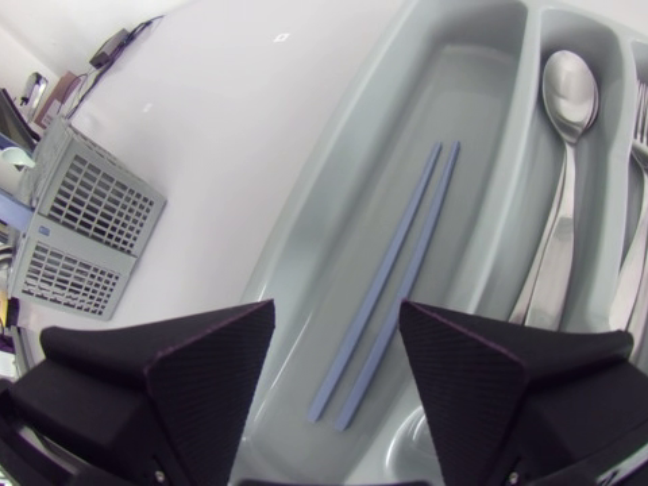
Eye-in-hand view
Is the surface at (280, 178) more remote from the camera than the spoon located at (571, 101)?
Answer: yes
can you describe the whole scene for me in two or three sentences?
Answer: a gray cutlery tray sits on a white surface, with a pair of blue chopsticks in one compartment and metal spoons and forks in the ones to the right. a gray basket with holes in its sides stands on the left with some items in it. two dark gripper fingers reach in from the bottom of the view.
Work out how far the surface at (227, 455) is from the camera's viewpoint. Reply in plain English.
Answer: Close to 8 centimetres.
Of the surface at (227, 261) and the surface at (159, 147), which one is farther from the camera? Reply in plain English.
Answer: The more distant is the surface at (159, 147).
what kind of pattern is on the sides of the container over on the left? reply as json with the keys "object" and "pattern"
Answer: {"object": "gray container", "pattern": "grid of rectangular holes"}
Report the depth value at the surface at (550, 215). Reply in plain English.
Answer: I'd estimate 13 centimetres.
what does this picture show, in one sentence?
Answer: a robot gripper is over a gray cutlery tray holding blue chopsticks and metal utensils, with a gray basket off to the left.
